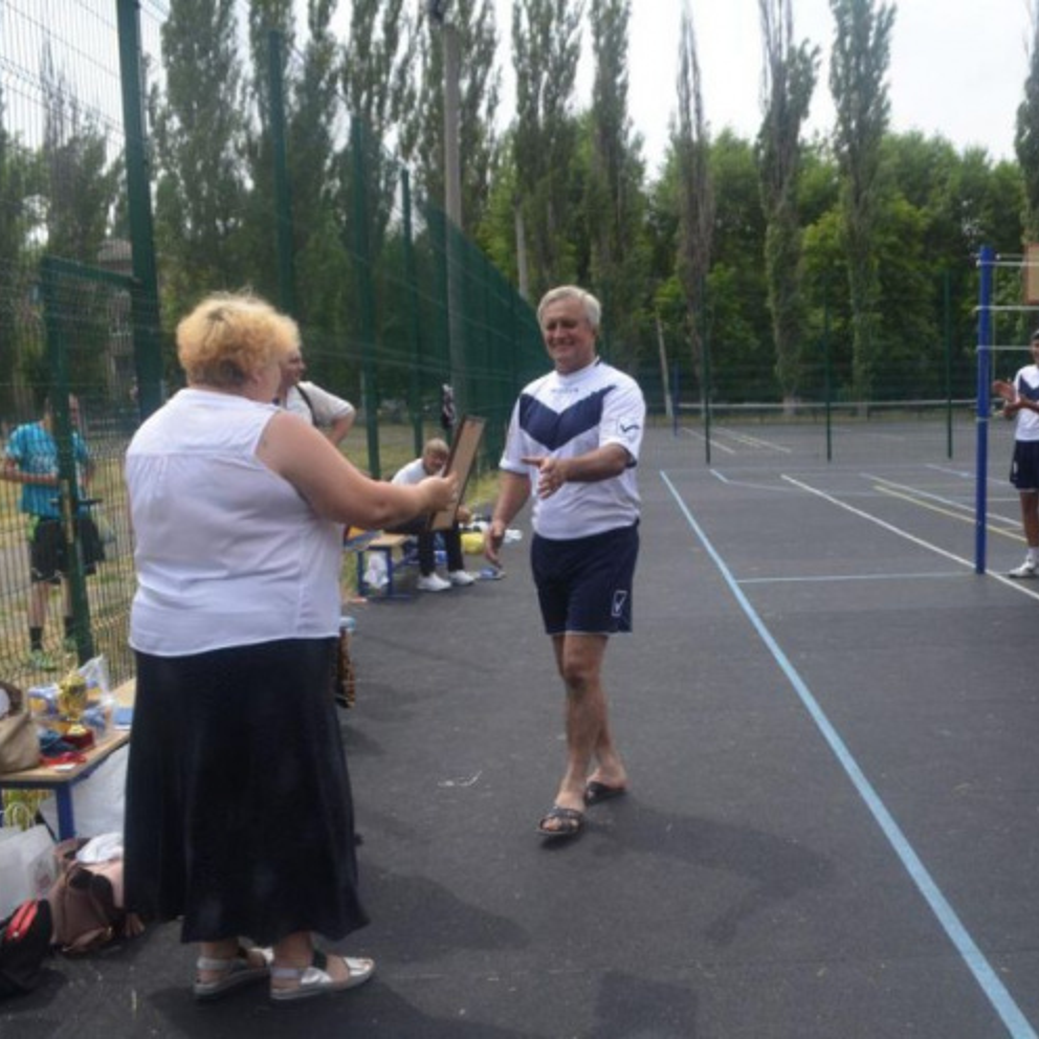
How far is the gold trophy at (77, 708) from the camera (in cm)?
404.3
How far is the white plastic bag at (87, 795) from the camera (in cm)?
399.2
